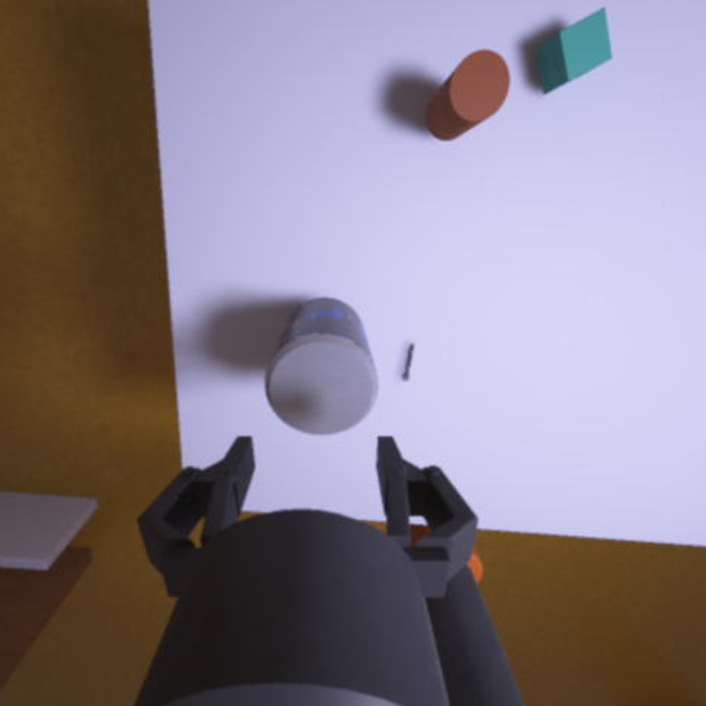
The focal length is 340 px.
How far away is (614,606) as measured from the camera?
5.146 ft

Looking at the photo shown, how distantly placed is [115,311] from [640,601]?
236.5cm

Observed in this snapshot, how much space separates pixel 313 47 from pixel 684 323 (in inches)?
15.67

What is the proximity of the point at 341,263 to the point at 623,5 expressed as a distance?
0.258m

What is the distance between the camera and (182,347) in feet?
1.025

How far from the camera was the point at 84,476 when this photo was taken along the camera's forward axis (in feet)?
3.791

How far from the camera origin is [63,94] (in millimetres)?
752

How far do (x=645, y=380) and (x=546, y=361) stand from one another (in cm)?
10.5

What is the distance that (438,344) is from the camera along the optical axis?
1.076ft

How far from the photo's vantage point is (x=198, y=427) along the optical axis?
0.346 m

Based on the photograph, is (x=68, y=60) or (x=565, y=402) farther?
(x=68, y=60)

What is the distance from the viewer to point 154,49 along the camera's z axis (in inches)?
9.05

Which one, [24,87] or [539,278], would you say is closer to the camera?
[539,278]

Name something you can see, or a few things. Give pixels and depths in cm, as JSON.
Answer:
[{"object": "block", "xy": [574, 52], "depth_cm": 22.7}, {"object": "cylinder", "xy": [468, 96], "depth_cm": 20.6}, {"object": "bolt", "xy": [408, 363], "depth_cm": 32.7}, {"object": "can", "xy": [322, 370], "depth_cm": 21.0}]

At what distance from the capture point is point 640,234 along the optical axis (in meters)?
0.302

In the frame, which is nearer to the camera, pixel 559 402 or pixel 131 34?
pixel 559 402

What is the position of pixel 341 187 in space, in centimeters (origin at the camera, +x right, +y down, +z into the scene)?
(-1.1, -13.3, 27.1)

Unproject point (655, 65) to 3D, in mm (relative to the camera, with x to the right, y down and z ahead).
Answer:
(216, -207, 257)
